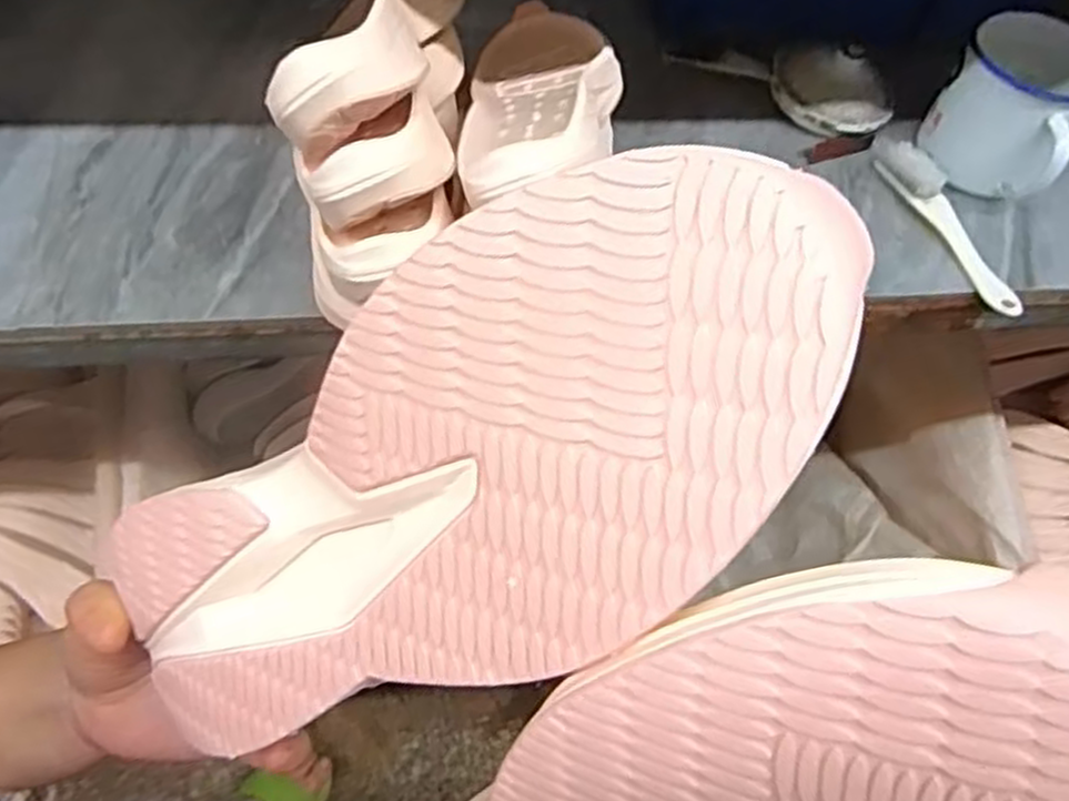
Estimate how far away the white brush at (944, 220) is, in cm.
64.7
